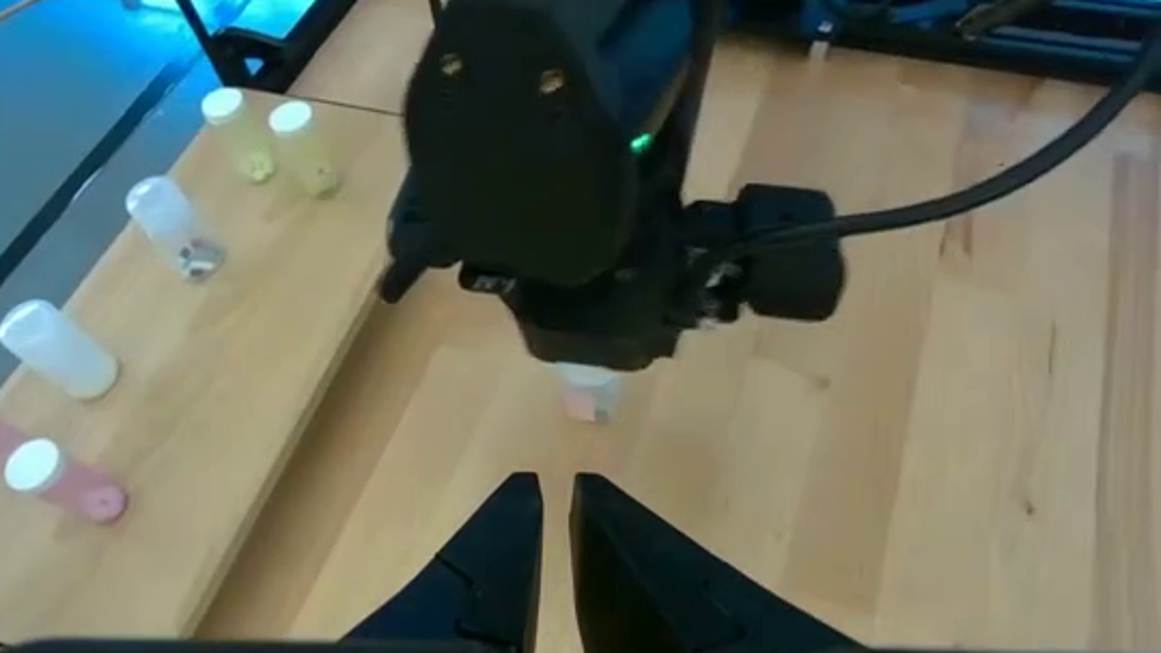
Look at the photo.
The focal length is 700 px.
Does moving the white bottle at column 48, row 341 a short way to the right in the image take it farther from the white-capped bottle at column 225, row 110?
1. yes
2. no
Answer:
2
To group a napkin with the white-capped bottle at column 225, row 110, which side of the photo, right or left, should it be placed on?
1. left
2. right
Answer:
1
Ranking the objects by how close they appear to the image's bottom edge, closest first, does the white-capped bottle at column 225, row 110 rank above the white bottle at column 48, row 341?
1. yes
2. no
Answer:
2
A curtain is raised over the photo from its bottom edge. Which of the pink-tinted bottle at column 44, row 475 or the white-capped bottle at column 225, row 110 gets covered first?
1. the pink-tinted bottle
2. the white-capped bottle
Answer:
1
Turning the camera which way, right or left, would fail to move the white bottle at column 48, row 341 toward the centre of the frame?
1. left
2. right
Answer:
2
